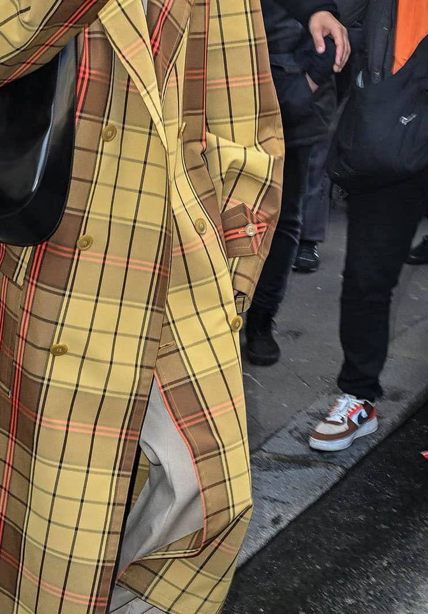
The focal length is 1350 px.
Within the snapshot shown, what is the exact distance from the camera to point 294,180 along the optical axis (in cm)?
576

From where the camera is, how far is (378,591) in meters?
3.81

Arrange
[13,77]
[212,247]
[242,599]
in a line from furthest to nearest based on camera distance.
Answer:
[242,599], [212,247], [13,77]

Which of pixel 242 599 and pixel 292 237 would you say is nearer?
pixel 242 599

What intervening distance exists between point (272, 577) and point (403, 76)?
5.49 ft

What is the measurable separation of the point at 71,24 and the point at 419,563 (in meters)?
2.35

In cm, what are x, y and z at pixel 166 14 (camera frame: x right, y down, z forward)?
(-9, -55, 253)

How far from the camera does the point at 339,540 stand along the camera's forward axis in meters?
4.15

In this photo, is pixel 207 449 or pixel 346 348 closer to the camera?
pixel 207 449

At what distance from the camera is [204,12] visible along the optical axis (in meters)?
2.70

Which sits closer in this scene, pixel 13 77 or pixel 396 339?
pixel 13 77

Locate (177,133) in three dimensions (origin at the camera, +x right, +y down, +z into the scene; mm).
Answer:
(-70, -333, 2582)

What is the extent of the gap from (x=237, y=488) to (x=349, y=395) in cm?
234

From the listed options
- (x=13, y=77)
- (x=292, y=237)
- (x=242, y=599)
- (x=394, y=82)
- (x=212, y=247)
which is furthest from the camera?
(x=292, y=237)

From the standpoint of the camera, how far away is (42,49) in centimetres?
217

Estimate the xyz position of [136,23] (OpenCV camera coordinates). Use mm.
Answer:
(-139, -512, 2418)

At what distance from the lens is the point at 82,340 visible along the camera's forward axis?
2487mm

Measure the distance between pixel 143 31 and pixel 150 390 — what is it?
2.22 ft

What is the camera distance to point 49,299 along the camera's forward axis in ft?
8.16

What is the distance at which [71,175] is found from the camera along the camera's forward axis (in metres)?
2.42

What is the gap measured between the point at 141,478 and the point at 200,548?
24 centimetres

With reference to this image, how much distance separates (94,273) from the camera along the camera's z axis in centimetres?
248

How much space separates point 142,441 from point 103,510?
0.59 feet
